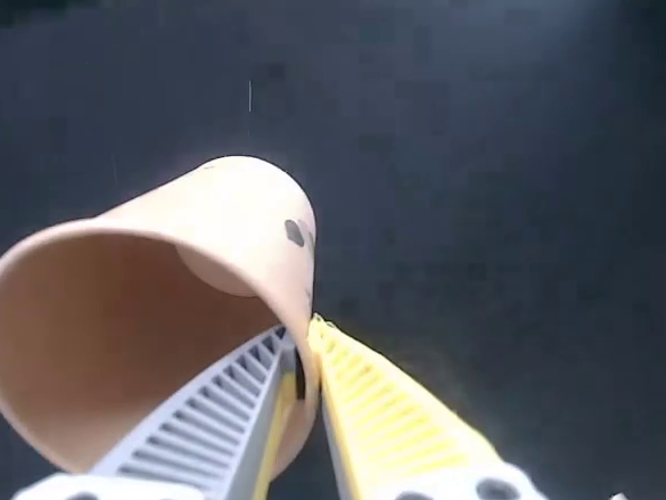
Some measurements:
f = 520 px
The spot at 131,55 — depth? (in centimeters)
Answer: Approximately 34.5 cm.
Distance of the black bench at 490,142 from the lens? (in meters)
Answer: Approximately 0.315 m.
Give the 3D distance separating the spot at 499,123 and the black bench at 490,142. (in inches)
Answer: Approximately 0.8 in.
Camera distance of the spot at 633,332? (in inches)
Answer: Approximately 9.9 in.
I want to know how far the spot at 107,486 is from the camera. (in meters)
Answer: Approximately 0.073 m.
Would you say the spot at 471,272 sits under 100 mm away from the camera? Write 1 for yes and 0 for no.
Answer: 0
